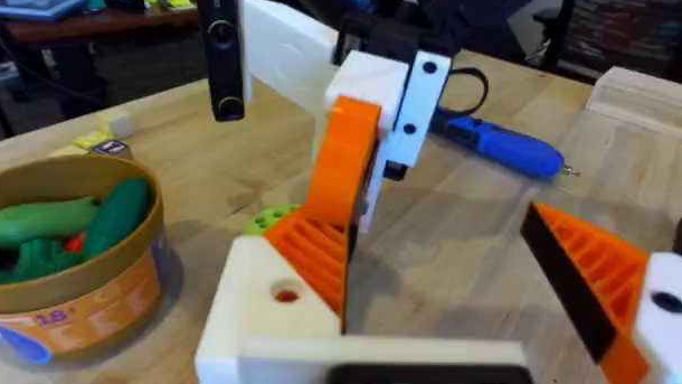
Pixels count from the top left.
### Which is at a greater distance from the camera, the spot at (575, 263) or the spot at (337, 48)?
the spot at (337, 48)

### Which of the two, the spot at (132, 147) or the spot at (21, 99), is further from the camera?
the spot at (21, 99)

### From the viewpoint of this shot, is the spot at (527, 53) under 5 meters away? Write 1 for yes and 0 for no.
1

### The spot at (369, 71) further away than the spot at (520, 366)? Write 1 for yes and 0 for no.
1

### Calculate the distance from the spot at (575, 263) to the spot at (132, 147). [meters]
0.527 meters

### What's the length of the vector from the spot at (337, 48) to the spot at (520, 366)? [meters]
0.209 meters

